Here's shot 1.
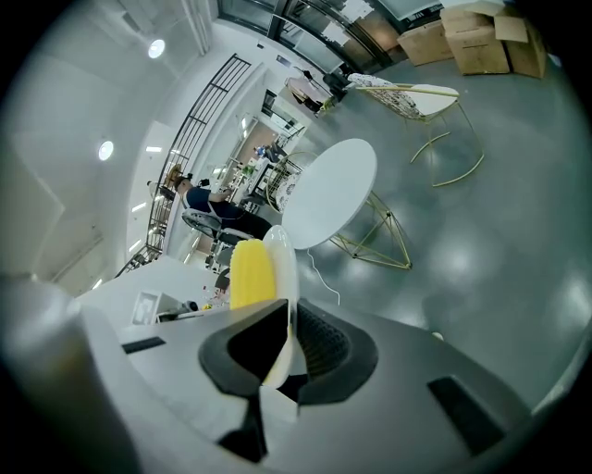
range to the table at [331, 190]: 0.46m.
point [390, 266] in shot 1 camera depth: 0.75m.
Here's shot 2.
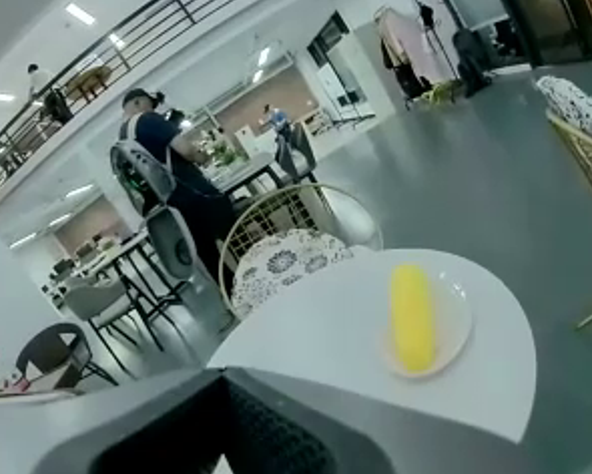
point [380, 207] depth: 2.48m.
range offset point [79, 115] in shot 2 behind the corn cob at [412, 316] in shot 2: 3.50m.
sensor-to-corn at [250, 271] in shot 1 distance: 0.14m.
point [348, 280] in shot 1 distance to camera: 0.96m.
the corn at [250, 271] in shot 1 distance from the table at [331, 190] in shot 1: 0.41m.
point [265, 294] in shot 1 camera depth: 0.13m.
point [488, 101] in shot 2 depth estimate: 3.01m.
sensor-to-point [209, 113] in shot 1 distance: 3.23m.
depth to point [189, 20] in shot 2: 3.90m.
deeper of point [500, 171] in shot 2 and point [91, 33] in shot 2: Point [91, 33] in shot 2.
